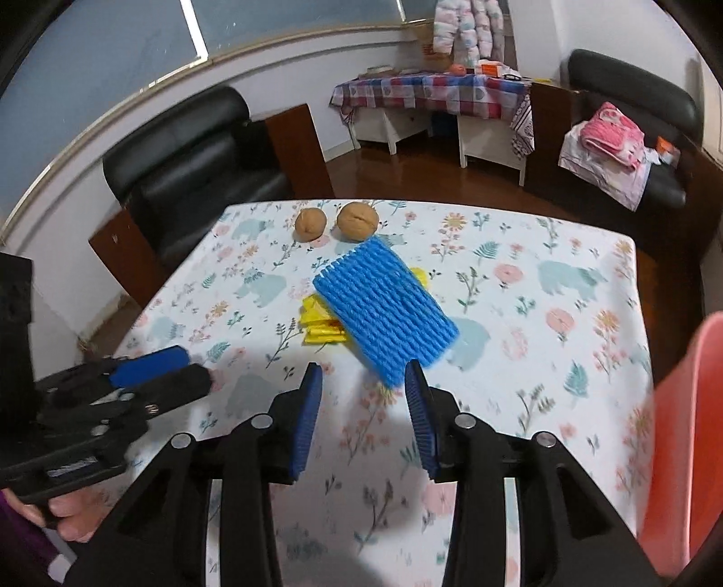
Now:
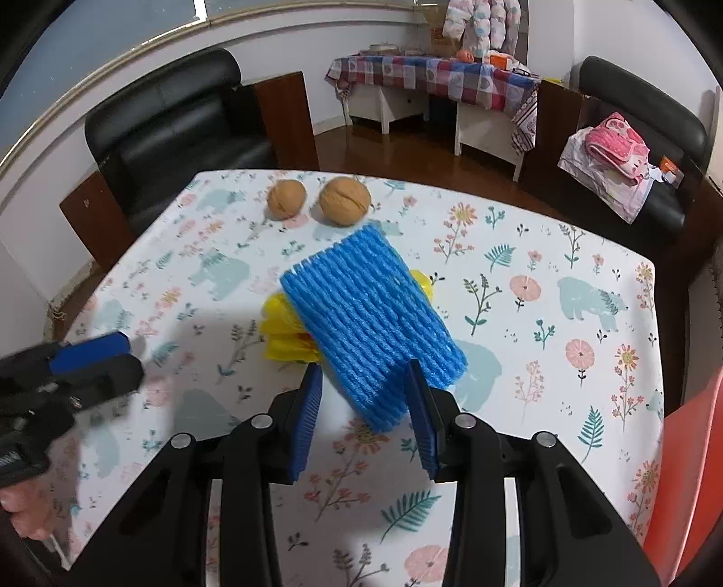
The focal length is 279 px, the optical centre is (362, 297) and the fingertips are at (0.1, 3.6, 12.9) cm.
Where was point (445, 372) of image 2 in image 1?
[442, 338]
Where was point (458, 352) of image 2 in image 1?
[451, 324]
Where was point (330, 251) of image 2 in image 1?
[346, 257]
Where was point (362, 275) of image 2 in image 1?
[371, 270]
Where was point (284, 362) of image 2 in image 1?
[320, 344]
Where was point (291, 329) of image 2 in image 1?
[324, 317]
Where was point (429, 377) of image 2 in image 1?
[429, 342]
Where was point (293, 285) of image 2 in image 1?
[322, 284]
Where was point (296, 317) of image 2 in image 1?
[327, 308]
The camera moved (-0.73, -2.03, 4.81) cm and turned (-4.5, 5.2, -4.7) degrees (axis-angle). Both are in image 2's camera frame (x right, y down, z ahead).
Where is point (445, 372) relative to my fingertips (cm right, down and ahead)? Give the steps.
In image 1: (442, 338)
Lens distortion: small
Without the rotation = (442, 338) rotated by (4.5, -5.2, 4.7) degrees = (412, 320)
Parallax in y = 320 - 372 = -52 px
Pixels from centre = 320 - 297 = 23 px
Depth = (focal length × move down - pixels from centre × move ahead) / parallax = (279 × (-2.03) - 23 × 4.81) / (-52) = (-566.37 - 110.63) / (-52) = -677 / (-52) = 13.0 cm
Right of the camera ≈ 4.1 cm
Down from the camera ≈ 3.7 cm
Offset = (right, down, depth) - fingertips = (4.1, 3.7, 13.0) - (0.1, 3.6, 12.9) = (4.0, 0.1, 0.1) cm
Between the fingers? maybe
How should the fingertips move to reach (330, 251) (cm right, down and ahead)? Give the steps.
In image 1: (346, 257)
Lens distortion: small
Without the rotation = (346, 257) rotated by (4.5, -5.2, 4.7) degrees = (324, 232)
Parallax in y = 232 - 251 = -19 px
Pixels from centre = 232 - 297 = -65 px
Depth = (focal length × move down - pixels from centre × move ahead) / parallax = (279 × (-2.03) - (-65) × 4.81) / (-19) = (-566.37 - (-312.65)) / (-19) = -253.72 / (-19) = 13.4 cm
Right of the camera = (x - centre x) × depth / focal length = (330 - 362) × 13.4 / 279 = -1.5 cm
Down from the camera = (y - centre y) × depth / focal length = (251 - 297) × 13.4 / 279 = -2.2 cm
Offset = (right, down, depth) - fingertips = (-1.5, -2.2, 13.4) - (0.1, 3.6, 12.9) = (-1.6, -5.8, 0.5) cm
Between the fingers? no
